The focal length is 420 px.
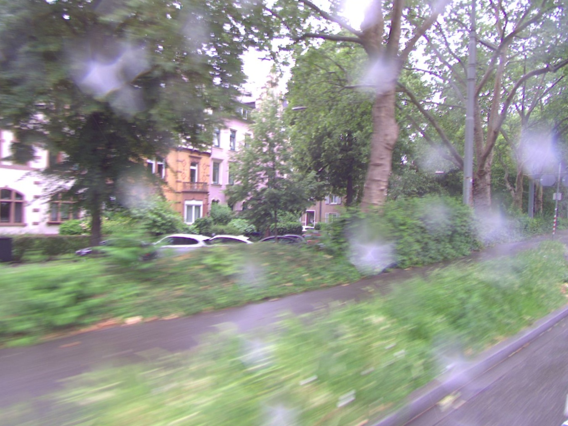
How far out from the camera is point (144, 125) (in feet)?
56.4

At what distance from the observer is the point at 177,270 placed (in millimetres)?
6491

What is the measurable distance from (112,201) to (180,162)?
20.9m

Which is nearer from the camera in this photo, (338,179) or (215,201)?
(338,179)

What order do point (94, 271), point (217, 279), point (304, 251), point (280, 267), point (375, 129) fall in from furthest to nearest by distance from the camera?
point (375, 129)
point (304, 251)
point (280, 267)
point (217, 279)
point (94, 271)

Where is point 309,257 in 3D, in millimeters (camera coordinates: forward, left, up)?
(8724, -520, -895)

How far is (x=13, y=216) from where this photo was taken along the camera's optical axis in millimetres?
24608

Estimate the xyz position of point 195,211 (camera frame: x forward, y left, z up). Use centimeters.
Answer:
(3684, 802, 12)

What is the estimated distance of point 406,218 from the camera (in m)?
11.3

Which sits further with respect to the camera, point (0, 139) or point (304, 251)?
point (0, 139)

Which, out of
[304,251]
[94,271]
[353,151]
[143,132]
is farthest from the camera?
[353,151]

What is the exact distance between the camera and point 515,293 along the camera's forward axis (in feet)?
21.6

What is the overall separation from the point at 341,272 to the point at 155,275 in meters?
4.01

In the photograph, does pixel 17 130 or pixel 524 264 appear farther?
pixel 17 130

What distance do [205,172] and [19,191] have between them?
55.3 ft

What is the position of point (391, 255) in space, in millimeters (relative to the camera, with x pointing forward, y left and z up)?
(10673, -2656, -1035)

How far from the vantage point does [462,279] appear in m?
6.54

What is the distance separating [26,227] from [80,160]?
15612 mm

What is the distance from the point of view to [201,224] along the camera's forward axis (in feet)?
106

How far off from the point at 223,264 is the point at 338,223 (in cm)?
444

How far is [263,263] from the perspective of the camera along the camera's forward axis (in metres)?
7.79

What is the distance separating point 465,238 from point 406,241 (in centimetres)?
661

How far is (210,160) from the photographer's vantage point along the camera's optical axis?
130 feet
